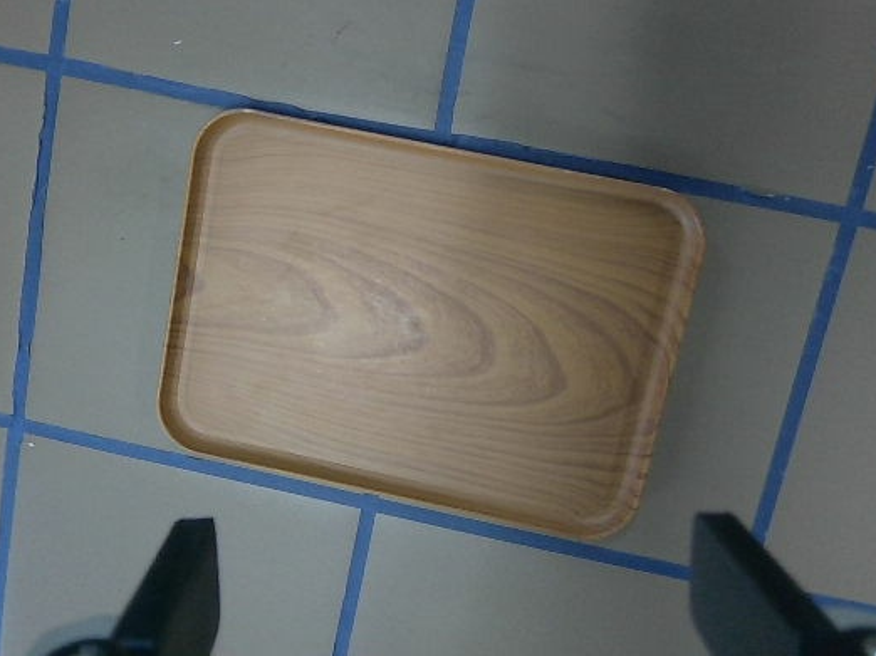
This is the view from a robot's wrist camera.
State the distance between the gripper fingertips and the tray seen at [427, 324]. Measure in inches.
Approx. 12.6 in.
